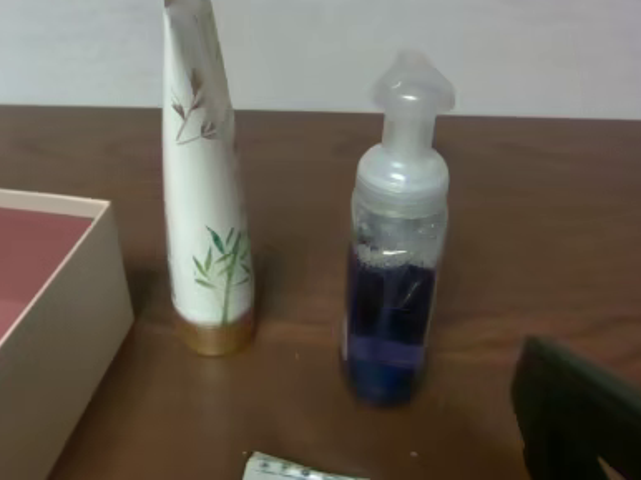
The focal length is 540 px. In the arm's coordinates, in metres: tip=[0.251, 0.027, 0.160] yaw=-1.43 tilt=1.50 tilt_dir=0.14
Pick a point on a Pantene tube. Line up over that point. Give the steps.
Pantene tube: at (208, 244)
Spot straight below the gripper: below the image
Error right in the image ~ -0.026 m
Error up in the image ~ 0.157 m
Image right, in the arm's axes = (cos(yaw), sin(yaw)) = (cos(-1.43), sin(-1.43)) = (0.140, -0.990)
Image up, in the arm's axes = (-sin(yaw), cos(yaw)) = (0.990, 0.140)
Move = error right * image right + error up * image up = -0.026 * (0.140, -0.990) + 0.157 * (0.990, 0.140) = (0.152, 0.048) m
New position = tip + move = (0.251, 0.027) + (0.152, 0.048) = (0.403, 0.075) m
Distance to move = sqrt(0.152**2 + 0.048**2) = 0.159 m
Lined up to begin with (within 0.02 m)? 0.159 >= 0.02, so no
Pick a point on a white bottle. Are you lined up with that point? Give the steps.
White bottle: at (404, 175)
Spot straight below the gripper: below the image
Error right in the image ~ 0.064 m
Error up in the image ~ 0.137 m
Image right, in the arm's axes = (cos(yaw), sin(yaw)) = (cos(-1.43), sin(-1.43)) = (0.140, -0.990)
Image up, in the arm's axes = (-sin(yaw), cos(yaw)) = (0.990, 0.140)
Move = error right * image right + error up * image up = 0.064 * (0.140, -0.990) + 0.137 * (0.990, 0.140) = (0.145, -0.044) m
New position = tip + move = (0.251, 0.027) + (0.145, -0.044) = (0.396, -0.017) m
Distance to move = sqrt(0.145**2 + (-0.044)**2) = 0.152 m
Lined up (within 0.02 m)? 0.152 >= 0.02, so no
